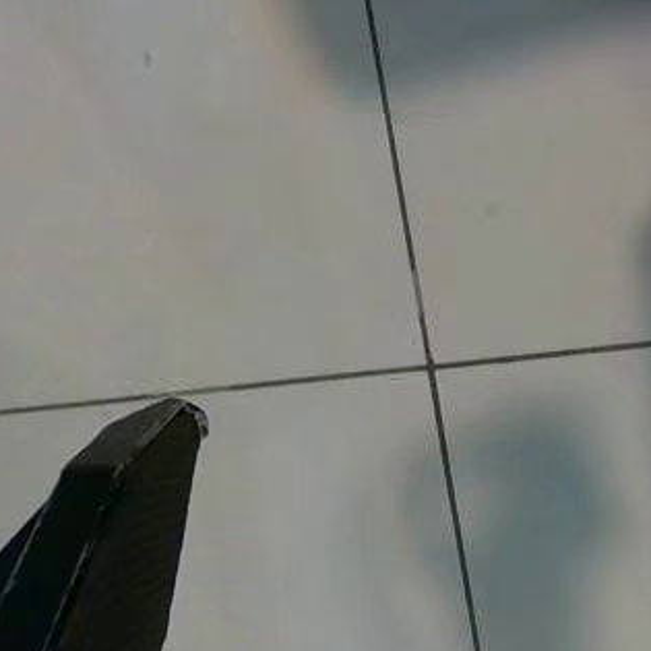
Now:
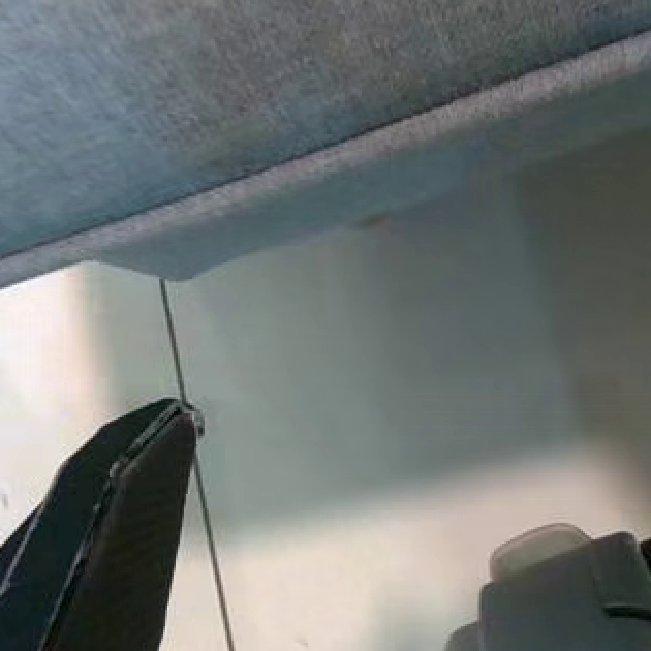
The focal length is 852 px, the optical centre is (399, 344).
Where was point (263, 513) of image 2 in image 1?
[441, 58]
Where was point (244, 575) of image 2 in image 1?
[418, 132]
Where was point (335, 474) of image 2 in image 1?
[530, 3]
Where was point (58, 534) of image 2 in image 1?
on the gripper
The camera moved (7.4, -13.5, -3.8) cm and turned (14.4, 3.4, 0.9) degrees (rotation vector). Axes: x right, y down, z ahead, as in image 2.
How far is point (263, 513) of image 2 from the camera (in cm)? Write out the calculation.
In image 1: (441, 58)
Lens distortion: small
Corrected for the turn = (441, 58) rotated by (-14.4, -3.4, -0.9) degrees = (387, 282)
Disparity in y = 282 - 513 = -231 px
Pixels from centre = 282 - 344 = -62 px
Depth = (focal length * move down - pixels from centre * move ahead) / disparity = (852 * (-13.5) - (-62) * (-3.8)) / (-231) = (-11502 - 235.6) / (-231) = -11737.6 / (-231) = 50.8 cm
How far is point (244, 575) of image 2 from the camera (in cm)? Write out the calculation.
In image 1: (418, 132)
Lens distortion: small
Corrected for the turn = (418, 132) rotated by (-14.4, -3.4, -0.9) degrees = (366, 350)
Disparity in y = 350 - 575 = -225 px
Pixels from centre = 350 - 344 = 6 px
Depth = (focal length * move down - pixels from centre * move ahead) / disparity = (852 * (-13.5) - 6 * (-3.8)) / (-225) = (-11502 - (-22.8)) / (-225) = -11479.2 / (-225) = 51.0 cm
